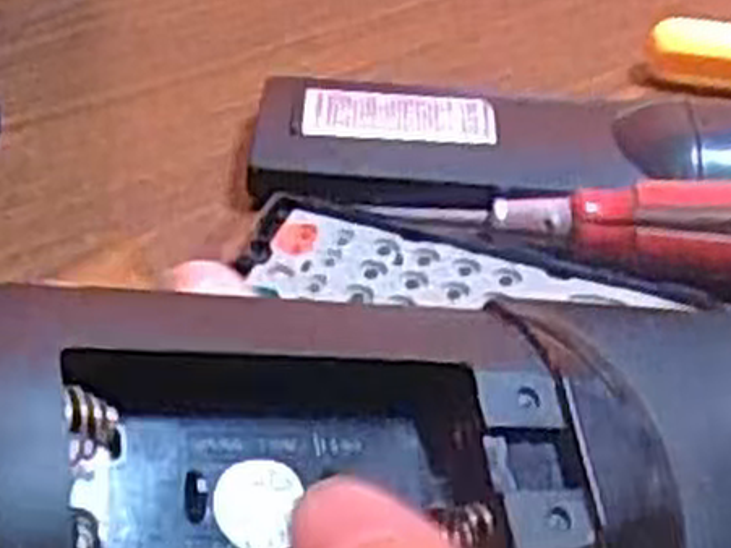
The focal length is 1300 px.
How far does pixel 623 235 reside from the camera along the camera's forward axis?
0.329 meters

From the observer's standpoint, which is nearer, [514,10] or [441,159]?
[441,159]

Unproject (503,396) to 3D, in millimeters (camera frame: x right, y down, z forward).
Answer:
(16, 14, 145)

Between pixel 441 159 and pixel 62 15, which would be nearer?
pixel 441 159

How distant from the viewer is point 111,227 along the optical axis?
341 mm

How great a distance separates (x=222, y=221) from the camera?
351mm

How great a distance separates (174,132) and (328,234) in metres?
0.074

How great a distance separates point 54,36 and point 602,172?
187mm

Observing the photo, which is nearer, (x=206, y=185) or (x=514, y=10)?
(x=206, y=185)

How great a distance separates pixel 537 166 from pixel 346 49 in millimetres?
106

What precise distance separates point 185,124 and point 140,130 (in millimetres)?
14

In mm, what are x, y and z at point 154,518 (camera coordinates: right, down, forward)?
(-21, 24, 128)

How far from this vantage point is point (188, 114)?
390 mm

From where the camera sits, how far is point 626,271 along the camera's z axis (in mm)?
325

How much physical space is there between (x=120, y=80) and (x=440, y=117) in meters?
0.103

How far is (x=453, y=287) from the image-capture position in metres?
0.323

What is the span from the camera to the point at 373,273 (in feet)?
1.067

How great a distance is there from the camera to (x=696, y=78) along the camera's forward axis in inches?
16.19

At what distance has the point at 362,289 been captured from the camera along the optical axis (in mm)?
322

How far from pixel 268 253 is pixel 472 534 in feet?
0.645

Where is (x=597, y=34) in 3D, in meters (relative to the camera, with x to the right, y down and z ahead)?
(0.080, -0.082, 0.444)
